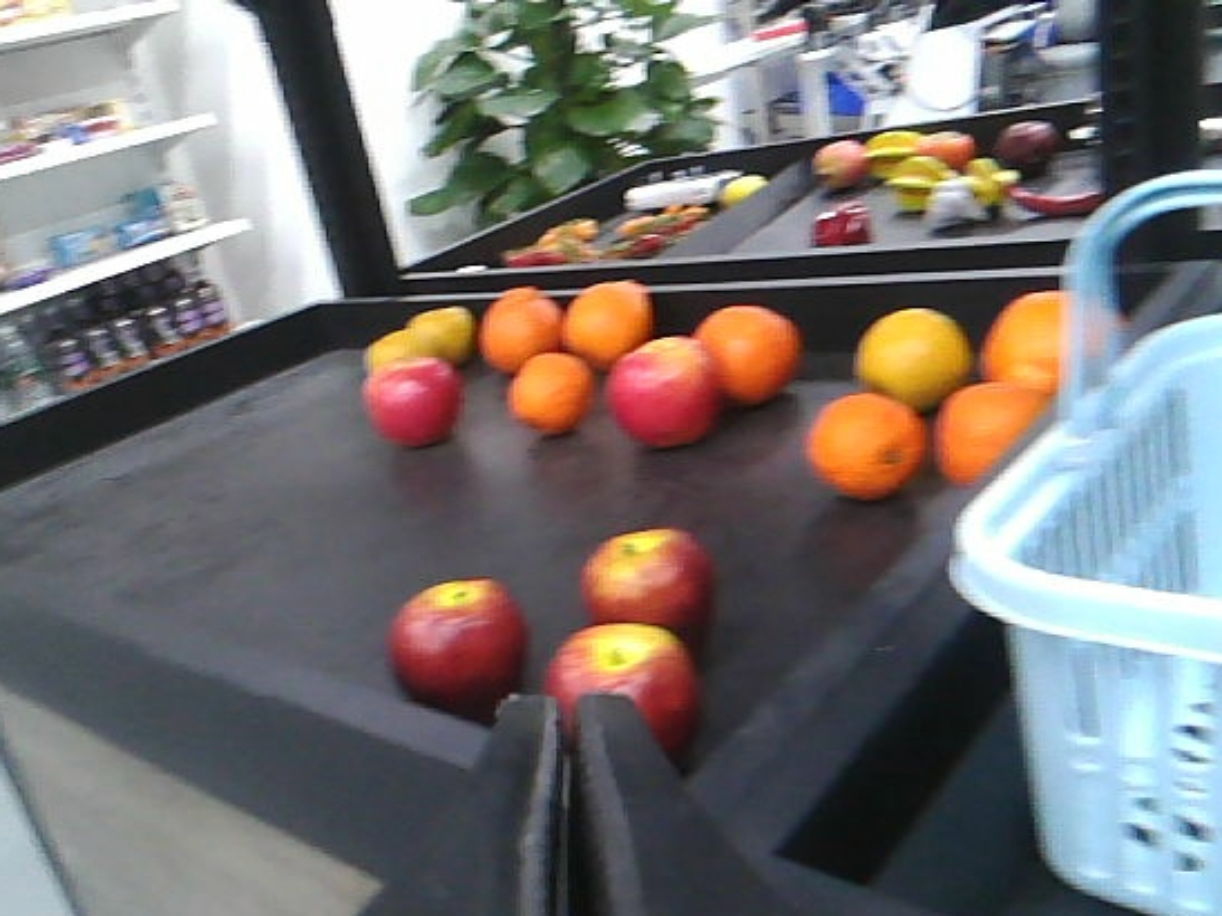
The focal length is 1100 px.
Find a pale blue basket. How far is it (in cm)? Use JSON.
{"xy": [1147, 646], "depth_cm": 32.1}
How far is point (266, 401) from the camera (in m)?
1.432
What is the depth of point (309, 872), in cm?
82.6
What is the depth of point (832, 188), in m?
1.797
